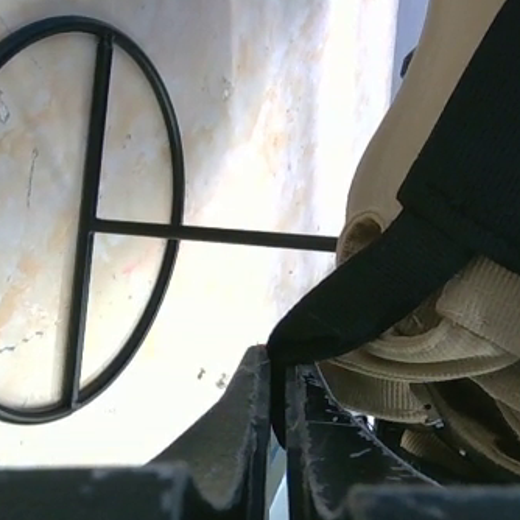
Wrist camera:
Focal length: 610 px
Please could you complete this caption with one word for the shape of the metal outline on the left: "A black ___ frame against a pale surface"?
Oval
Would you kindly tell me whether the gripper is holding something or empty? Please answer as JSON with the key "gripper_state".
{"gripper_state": "holding something"}
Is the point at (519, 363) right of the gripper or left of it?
Right
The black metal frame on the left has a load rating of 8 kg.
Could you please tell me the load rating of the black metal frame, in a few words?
8 kg
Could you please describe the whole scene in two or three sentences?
A dark gripper at the bottom of the photo is holding a black fabric strap, next to a bundle of tan fabric on the right. On the left is a black metal frame with an oval outline and a bar across it, joined to a thin rod that runs towards the fabric. Behind them is a pale, mottled surface with a bright patch of light.
